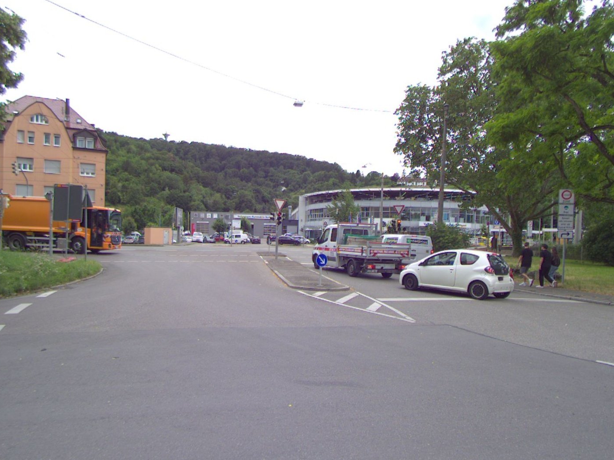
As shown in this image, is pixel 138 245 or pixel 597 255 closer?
pixel 138 245

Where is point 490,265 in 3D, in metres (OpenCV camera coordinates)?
(5.47, 1.04, 13.38)

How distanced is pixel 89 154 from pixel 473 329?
56.2 meters

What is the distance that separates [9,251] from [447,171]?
3428 cm

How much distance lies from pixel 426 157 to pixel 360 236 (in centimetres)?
2163

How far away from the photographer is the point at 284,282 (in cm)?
1413

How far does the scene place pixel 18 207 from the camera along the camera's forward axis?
24.8 meters

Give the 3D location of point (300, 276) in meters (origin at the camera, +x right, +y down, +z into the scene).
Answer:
(-0.26, 1.60, 15.21)

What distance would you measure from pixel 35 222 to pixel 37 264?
1351cm

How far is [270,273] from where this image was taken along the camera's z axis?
669 inches

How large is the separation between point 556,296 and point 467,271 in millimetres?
3708

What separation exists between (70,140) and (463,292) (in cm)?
5365

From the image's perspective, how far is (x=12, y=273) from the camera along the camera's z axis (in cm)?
1239

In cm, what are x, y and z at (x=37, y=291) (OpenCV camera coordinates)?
(-726, 159, 1098)

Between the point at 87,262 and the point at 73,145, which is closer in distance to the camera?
the point at 87,262

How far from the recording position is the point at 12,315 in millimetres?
7496

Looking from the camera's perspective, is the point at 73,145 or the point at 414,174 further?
the point at 73,145

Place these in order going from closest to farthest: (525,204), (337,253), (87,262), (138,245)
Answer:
1. (87,262)
2. (337,253)
3. (138,245)
4. (525,204)

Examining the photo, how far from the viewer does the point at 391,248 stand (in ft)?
60.4

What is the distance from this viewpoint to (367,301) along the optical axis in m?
10.4

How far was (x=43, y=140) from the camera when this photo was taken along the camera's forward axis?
50828 mm

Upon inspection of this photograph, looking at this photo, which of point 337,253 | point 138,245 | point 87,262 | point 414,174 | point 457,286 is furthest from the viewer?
point 414,174

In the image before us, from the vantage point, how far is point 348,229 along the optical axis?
20640mm
